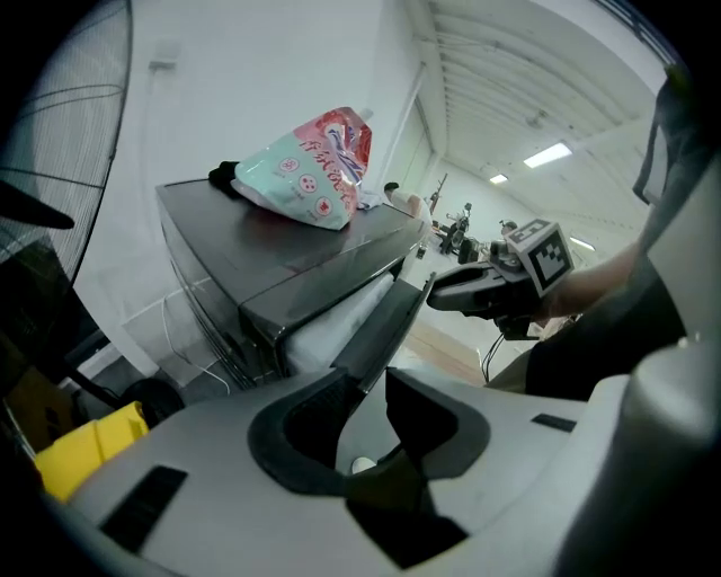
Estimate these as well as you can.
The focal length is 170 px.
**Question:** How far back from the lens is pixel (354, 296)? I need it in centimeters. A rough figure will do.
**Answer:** 14

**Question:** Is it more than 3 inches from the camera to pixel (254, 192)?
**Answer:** yes

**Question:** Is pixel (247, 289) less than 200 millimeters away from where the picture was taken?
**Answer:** yes

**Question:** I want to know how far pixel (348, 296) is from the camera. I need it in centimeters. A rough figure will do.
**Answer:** 14

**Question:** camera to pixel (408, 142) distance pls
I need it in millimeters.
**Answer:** 2300

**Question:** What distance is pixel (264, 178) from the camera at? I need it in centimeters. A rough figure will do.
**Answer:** 16

